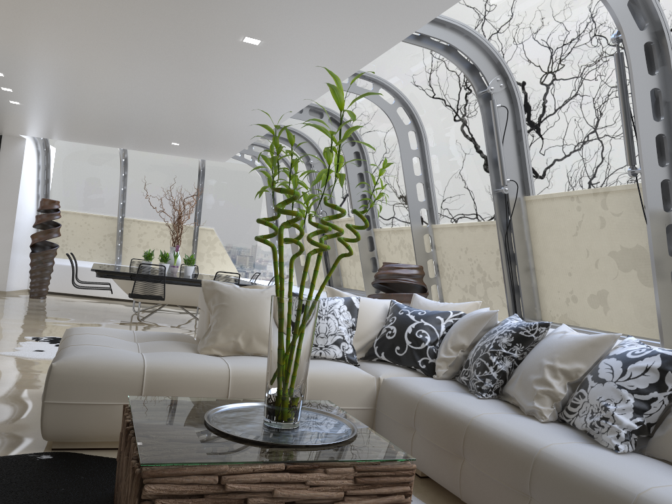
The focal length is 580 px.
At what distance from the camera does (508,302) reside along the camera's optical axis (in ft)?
17.2

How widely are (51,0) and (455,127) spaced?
12.5ft

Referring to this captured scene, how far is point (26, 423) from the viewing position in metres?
3.36

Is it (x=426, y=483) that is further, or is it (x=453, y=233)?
(x=453, y=233)

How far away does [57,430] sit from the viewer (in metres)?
2.92

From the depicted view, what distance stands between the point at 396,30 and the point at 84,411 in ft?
10.8

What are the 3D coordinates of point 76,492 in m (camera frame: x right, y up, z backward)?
(-1.10, -1.02, -2.47)

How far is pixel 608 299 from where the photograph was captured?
449 cm

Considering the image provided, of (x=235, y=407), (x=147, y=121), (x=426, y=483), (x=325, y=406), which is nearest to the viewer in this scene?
(x=235, y=407)

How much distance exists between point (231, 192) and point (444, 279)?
6.83 metres

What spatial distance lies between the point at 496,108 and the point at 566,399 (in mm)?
3007

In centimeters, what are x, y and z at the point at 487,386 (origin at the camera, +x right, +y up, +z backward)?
(80, -71, -308)

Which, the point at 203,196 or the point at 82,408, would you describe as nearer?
the point at 82,408

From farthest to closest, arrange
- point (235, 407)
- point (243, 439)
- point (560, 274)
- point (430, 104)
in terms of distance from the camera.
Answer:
point (430, 104), point (560, 274), point (235, 407), point (243, 439)

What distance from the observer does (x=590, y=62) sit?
14.1 ft

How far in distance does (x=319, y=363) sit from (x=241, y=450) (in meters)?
1.67

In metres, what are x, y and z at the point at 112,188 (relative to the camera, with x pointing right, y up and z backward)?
(-4.62, 1.31, -12.03)

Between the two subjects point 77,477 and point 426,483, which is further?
point 426,483

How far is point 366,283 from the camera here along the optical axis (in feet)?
26.6

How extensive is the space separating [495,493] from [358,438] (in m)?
0.68

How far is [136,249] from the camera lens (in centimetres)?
1234

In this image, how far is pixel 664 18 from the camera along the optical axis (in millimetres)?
3696

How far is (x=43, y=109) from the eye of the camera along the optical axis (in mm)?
8210
